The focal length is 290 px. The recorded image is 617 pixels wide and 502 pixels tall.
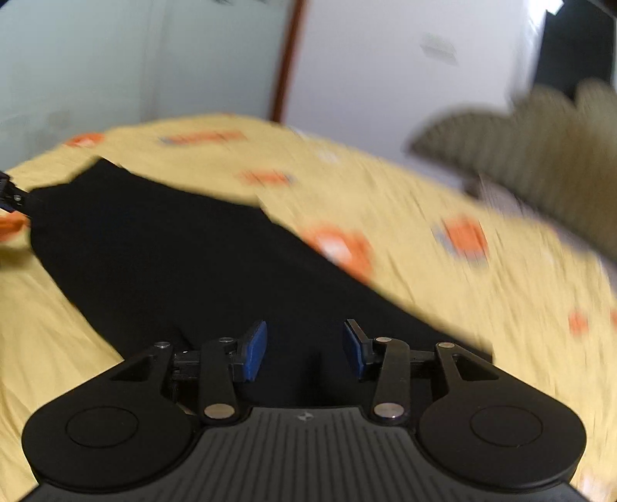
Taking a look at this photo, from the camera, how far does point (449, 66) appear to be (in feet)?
3.21

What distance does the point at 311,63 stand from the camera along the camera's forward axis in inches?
50.68

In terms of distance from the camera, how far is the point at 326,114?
4.548ft

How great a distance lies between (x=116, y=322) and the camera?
0.17m

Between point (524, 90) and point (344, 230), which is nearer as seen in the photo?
point (344, 230)

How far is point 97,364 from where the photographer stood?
157mm

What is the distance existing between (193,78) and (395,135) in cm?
95.4

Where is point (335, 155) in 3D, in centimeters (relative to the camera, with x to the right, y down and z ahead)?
(6.9, -25.9, 67.0)

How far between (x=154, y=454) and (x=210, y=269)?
20.3 centimetres

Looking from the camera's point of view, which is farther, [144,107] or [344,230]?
[144,107]

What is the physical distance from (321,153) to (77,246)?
562 mm

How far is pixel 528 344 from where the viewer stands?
0.827 feet

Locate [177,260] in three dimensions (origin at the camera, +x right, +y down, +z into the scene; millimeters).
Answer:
(-113, -1, 234)

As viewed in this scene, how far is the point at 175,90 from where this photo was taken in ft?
2.89

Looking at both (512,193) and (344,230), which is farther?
(512,193)

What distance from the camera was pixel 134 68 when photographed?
0.67 m

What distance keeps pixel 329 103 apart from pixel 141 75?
954 millimetres
